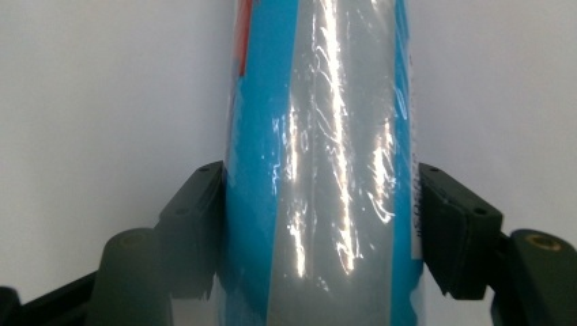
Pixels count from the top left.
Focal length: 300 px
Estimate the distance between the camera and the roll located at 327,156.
7.1cm

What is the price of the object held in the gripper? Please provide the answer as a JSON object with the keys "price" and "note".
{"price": null, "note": "The price cannot be determined from the photo."}

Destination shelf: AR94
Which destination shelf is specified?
The specified destination shelf is AR94.

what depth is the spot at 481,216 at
6.5cm

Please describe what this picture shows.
The picture shows a long, rounded item in shiny clear wrapping, with blue and grey areas, positioned between two dark gripper fingers against a plain pale background.

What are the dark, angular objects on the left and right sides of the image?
They are the fingers of a gripper.

